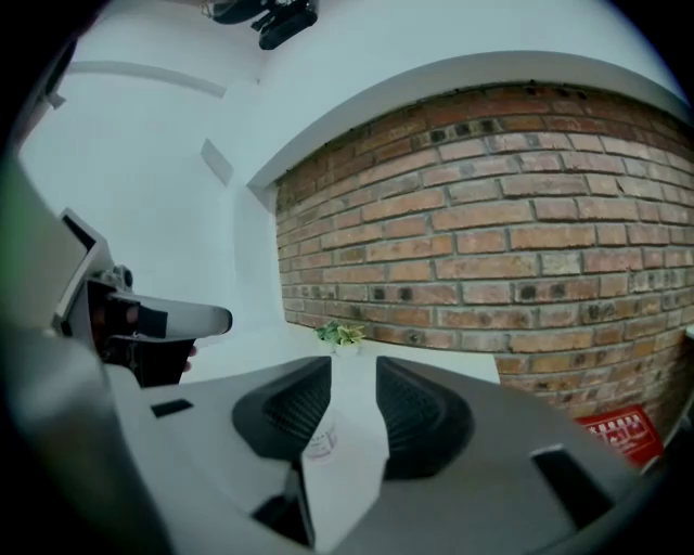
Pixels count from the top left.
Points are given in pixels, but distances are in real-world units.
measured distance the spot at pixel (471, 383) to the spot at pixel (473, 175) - 0.430 m
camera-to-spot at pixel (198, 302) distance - 0.563 m
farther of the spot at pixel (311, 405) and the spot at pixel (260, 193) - The spot at pixel (260, 193)
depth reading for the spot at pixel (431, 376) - 0.082 m
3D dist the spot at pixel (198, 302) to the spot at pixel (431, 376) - 0.861 m
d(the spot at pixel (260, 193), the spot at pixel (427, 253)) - 0.776 m
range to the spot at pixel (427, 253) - 0.372 m
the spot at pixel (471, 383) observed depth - 0.068 m
